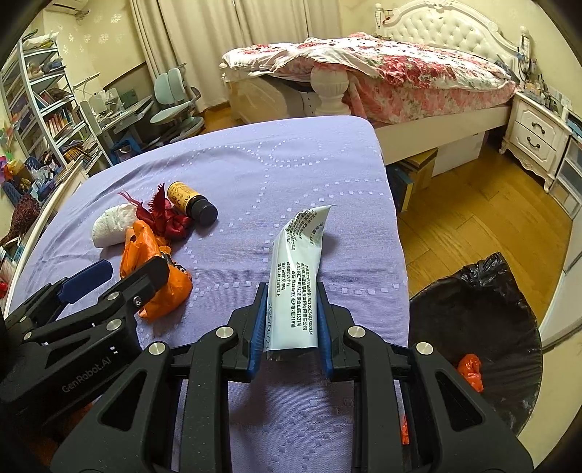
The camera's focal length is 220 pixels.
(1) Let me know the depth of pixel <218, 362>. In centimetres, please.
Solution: about 6.1 centimetres
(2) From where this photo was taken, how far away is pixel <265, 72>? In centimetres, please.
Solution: about 66.7 centimetres
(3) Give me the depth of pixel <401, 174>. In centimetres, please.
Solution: about 82.1 centimetres
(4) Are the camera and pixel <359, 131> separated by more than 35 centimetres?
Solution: no
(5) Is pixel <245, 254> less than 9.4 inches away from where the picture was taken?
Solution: yes
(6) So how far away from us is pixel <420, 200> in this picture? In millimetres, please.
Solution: about 926 millimetres
